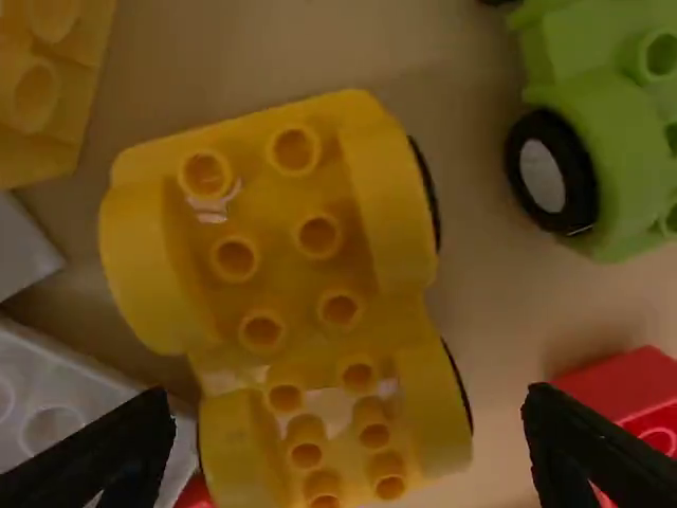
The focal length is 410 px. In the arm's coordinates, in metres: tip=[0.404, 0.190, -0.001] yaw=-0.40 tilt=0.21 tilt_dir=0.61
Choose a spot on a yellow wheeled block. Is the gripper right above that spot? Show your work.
Yellow wheeled block: pixel (269, 254)
Spot straight below the gripper: (349, 407)
Offset right in the picture ≈ -0.016 m
Offset up in the picture ≈ 0.039 m
Picture right, in the arm's axes = (cos(yaw), sin(yaw)) = (cos(-0.40), sin(-0.40)) = (0.921, -0.389)
Picture up, in the arm's axes = (-sin(yaw), cos(yaw)) = (0.389, 0.921)
Move = offset right · picture right + offset up · picture up = -0.016 · (0.921, -0.389) + 0.039 · (0.389, 0.921) = (0.000, 0.042) m
New position = tip + move = (0.404, 0.190) + (0.000, 0.042) = (0.404, 0.232) m
Distance to move = √(0.000² + 0.042²) = 0.042 m
Lined up (within 0.02 m)? 0.042 ≥ 0.02, so no
